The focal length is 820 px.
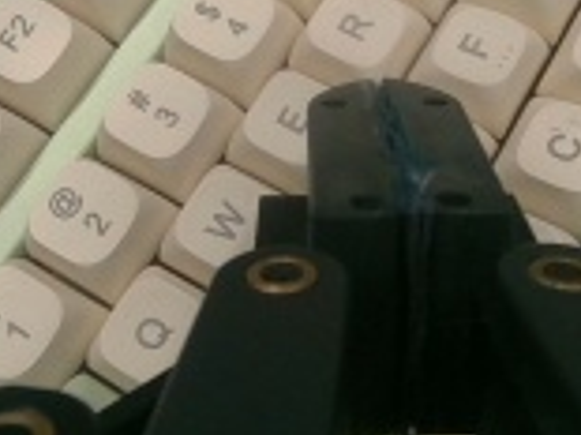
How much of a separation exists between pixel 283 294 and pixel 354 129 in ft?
0.101

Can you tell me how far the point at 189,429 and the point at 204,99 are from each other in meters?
0.073

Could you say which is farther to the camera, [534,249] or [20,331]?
[20,331]

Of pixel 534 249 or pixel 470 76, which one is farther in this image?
pixel 470 76

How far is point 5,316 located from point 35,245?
0.011 meters

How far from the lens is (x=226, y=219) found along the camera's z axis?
12.0cm

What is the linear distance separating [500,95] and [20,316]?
76mm

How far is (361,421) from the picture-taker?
0.089 m

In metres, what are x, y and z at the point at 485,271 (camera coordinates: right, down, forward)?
(0.020, 0.006, 0.083)

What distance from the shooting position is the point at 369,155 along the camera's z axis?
9.3 centimetres

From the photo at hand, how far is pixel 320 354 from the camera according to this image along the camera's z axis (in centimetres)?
6.7

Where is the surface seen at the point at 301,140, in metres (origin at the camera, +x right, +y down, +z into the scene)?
(0.002, -0.012, 0.123)

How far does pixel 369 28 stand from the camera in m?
0.127

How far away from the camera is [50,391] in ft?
0.222

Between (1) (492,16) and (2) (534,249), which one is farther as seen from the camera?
(1) (492,16)

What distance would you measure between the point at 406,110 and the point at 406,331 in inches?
1.16

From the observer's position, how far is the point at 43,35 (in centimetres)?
13.1

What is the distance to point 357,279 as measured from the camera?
0.277ft

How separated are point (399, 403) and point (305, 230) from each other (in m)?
0.022

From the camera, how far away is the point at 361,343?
8.6 cm

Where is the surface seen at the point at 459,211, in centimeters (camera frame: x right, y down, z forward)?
(1.7, -0.1, 8.2)
